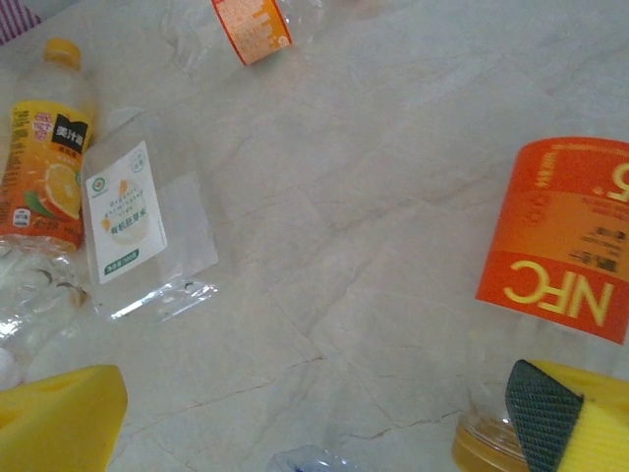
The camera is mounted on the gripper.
Input: Would a robot that believes the orange-label bottle at pixel [51, 133] is further right than the orange label at pixel [254, 25] in this view be mistaken?
a: yes b: no
Output: a
Input: To widen the gap between the orange-label bottle at pixel [51, 133] and the orange label at pixel [254, 25] by moving only the orange-label bottle at pixel [51, 133], should it be shoved left or right in the image?
a: left b: right
Output: a
Input: If you index the photo as a matrix with rows counted from the top, does the orange label at pixel [254, 25] sit in an earlier row than the orange-label bottle at pixel [51, 133]?
a: no b: yes
Output: b
